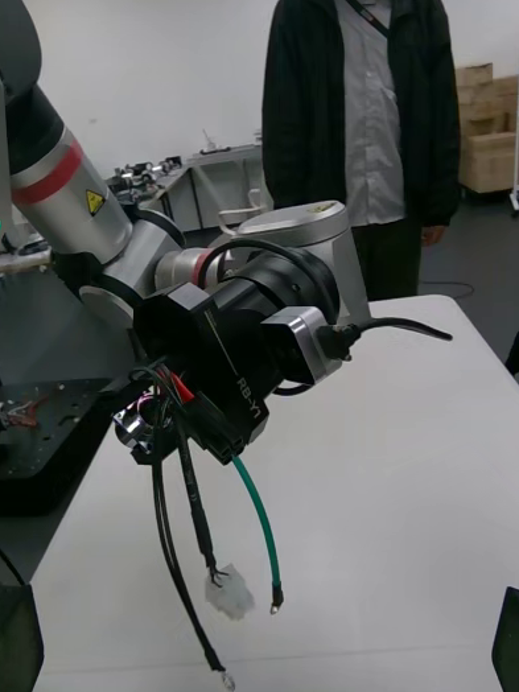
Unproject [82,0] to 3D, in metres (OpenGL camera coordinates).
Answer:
(-1.488, 2.909, -4.386)

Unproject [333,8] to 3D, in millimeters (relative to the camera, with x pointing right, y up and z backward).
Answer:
(192, 879, -1340)

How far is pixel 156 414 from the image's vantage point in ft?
1.02

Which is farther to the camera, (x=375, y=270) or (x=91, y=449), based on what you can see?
(x=91, y=449)

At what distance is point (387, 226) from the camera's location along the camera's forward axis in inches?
60.92

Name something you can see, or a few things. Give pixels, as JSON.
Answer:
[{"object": "white connector", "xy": [230, 593]}]

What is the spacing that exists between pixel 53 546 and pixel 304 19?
4.460ft

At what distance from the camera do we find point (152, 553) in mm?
671

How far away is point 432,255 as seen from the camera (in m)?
3.59

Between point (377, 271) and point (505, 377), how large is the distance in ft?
2.58

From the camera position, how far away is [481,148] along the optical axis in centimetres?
411.6

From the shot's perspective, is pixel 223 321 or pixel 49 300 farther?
pixel 49 300

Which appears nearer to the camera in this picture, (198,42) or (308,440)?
(308,440)

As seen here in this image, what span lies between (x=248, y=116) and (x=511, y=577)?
4.74 m

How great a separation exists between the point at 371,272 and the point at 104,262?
1.23 metres

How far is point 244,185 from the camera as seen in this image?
4794mm

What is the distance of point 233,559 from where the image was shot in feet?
2.10

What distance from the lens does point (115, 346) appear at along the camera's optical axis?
3048mm
